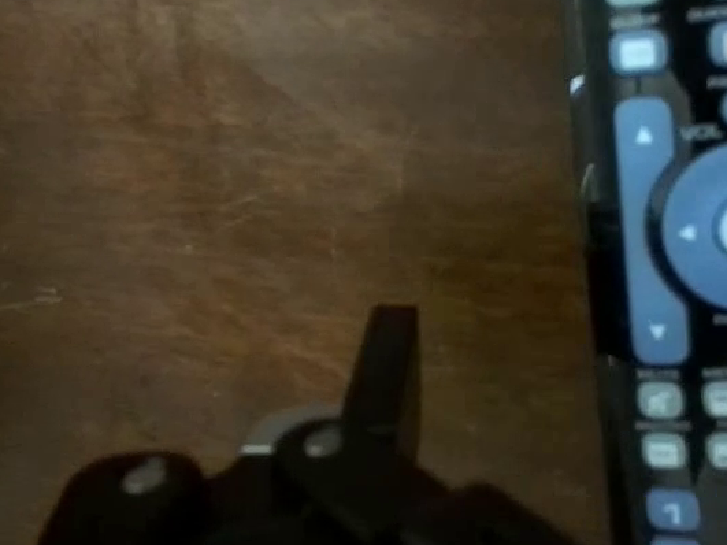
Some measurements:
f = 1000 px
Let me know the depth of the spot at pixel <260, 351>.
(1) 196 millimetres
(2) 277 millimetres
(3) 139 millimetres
1
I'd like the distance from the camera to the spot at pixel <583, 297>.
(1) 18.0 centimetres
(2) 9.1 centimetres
1
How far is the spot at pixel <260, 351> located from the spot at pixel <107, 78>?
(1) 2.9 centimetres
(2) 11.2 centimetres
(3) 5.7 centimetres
3
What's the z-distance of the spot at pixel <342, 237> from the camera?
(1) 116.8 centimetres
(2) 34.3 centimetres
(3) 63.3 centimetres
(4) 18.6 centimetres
4
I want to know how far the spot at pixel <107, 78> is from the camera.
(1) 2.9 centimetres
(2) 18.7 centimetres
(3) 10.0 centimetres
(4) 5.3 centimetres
2
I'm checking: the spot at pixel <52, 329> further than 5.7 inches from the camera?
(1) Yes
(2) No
1
